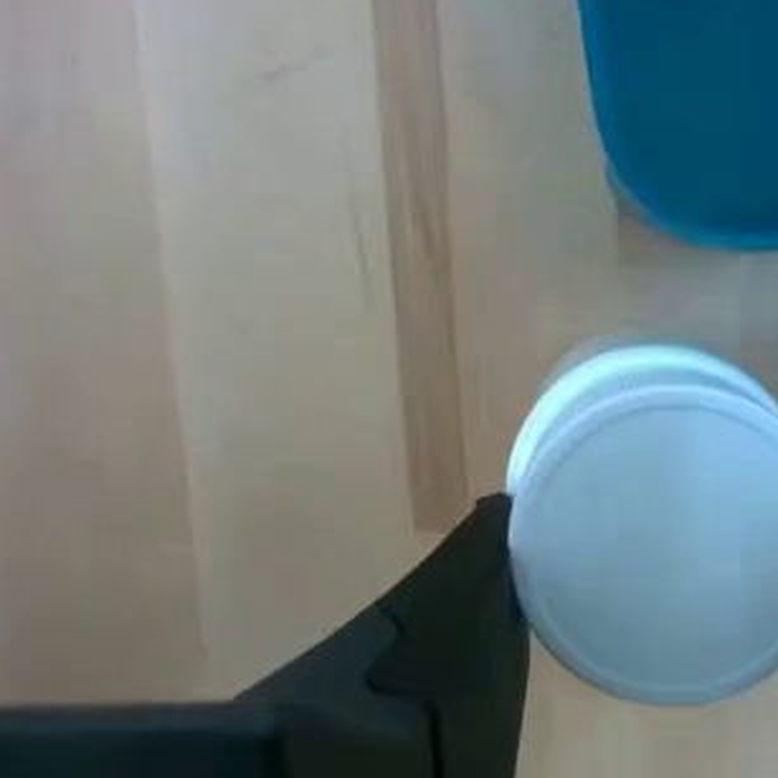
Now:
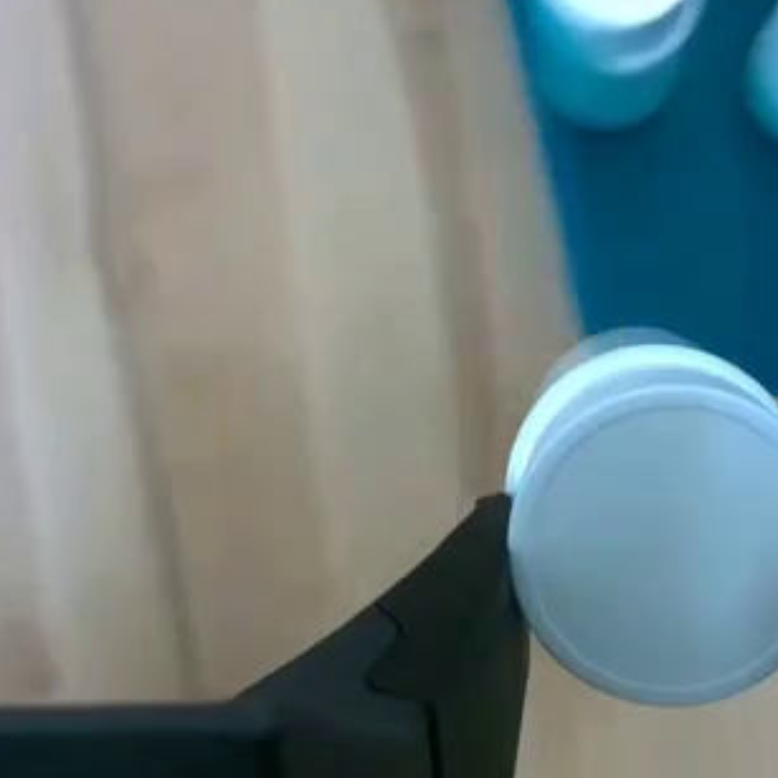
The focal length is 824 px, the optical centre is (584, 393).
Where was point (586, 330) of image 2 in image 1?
[593, 106]
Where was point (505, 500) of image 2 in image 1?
on the gripper
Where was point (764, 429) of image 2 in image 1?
moved
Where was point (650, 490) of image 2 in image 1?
moved
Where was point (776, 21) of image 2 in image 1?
out of view
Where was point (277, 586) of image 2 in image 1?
[93, 480]
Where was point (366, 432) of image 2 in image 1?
[237, 246]
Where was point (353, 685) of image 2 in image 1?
on the gripper
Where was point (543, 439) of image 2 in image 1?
moved
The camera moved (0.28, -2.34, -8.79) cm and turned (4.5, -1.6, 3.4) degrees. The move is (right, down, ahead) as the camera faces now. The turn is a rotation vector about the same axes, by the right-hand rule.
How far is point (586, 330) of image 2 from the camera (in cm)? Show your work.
Match in image 1: (593, 106)
Lens distortion: small
Without the rotation = (593, 106) rotated by (-4.5, 1.6, -3.4) degrees = (601, 176)
Shift in y = 176 - 330 = -154 px
Pixels from centre = 176 - 393 = -217 px
Depth = (focal length * move down - pixels from centre * move ahead) / shift = (824 * (-2.34) - (-217) * (-8.79)) / (-154) = (-1928.16 - 1907.43) / (-154) = -3835.59 / (-154) = 24.9 cm
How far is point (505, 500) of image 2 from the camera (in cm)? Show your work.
Match in image 1: it moves with the camera, so can't triangulate
Depth by eye ~ 10.6 cm
